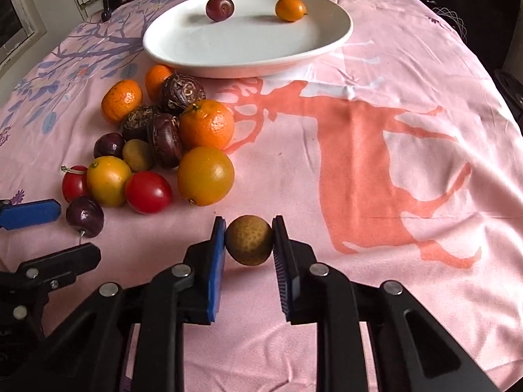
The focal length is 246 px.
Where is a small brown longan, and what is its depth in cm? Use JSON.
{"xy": [249, 240], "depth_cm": 10.5}
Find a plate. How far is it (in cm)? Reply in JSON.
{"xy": [314, 41], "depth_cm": 25.6}
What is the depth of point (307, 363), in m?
0.092
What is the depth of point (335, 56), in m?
0.244
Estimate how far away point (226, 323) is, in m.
0.110
